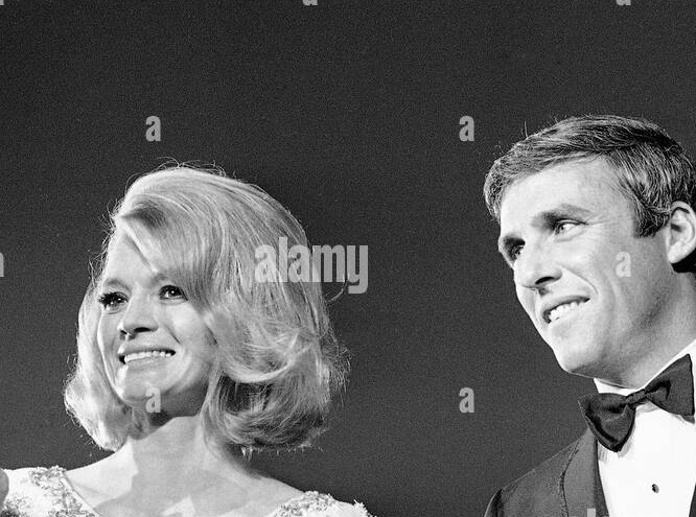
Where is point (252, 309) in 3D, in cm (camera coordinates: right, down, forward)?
(-17, 9, 293)

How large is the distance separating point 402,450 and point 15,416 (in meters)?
0.72

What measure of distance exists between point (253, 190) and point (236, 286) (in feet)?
0.76

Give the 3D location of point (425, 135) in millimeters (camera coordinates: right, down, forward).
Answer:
(150, -238, 3137)

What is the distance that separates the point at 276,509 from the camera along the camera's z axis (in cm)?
286

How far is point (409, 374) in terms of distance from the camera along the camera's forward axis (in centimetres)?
303

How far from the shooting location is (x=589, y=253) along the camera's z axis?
2.94 meters

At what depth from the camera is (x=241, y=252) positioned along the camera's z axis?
2.94m

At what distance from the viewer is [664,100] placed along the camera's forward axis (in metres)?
3.15

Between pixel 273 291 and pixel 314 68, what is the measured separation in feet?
1.60

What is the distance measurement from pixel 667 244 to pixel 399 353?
1.74 feet

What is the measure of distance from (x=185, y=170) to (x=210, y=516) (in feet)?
2.17

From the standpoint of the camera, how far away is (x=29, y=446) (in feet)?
9.62

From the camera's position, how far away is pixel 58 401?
9.74ft

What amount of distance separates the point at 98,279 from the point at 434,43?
804 mm

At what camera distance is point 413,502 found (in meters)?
2.97

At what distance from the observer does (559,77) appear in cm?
316

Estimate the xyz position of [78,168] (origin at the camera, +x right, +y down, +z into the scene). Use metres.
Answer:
(-0.51, -0.17, 3.08)
